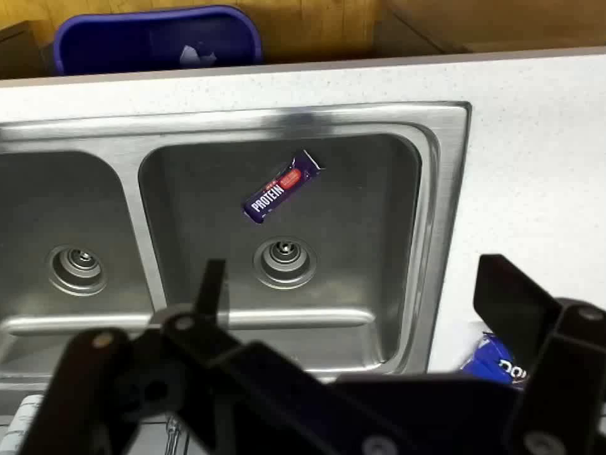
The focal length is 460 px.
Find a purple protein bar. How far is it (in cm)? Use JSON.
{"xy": [281, 188], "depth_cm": 71.9}
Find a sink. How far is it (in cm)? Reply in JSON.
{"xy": [441, 188], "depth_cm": 57.5}
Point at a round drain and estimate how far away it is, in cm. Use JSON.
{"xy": [285, 261], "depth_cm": 82.6}
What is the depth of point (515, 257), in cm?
63.6
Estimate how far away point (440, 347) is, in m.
0.739
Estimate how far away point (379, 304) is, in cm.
81.9
